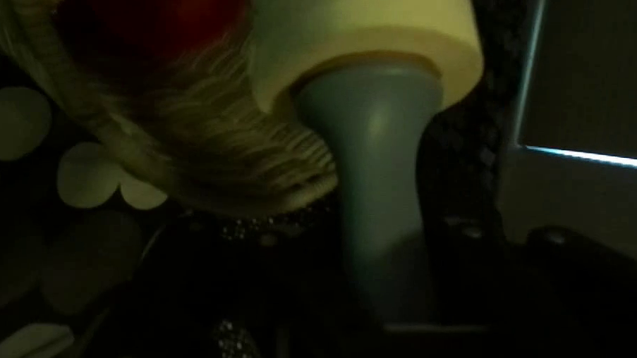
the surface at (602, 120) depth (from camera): 43 inches.
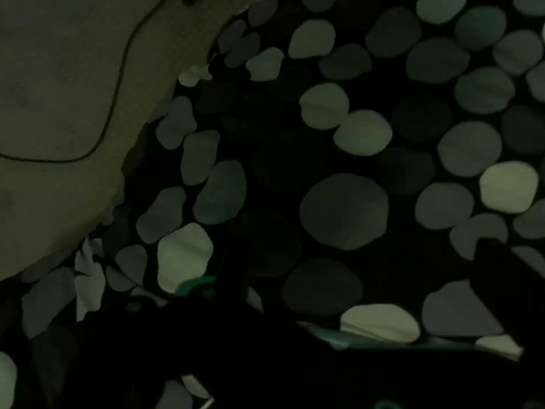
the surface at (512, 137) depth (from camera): 15 inches.
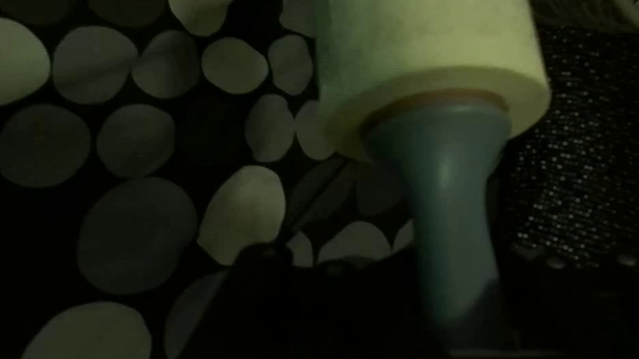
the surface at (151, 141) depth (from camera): 14 inches.
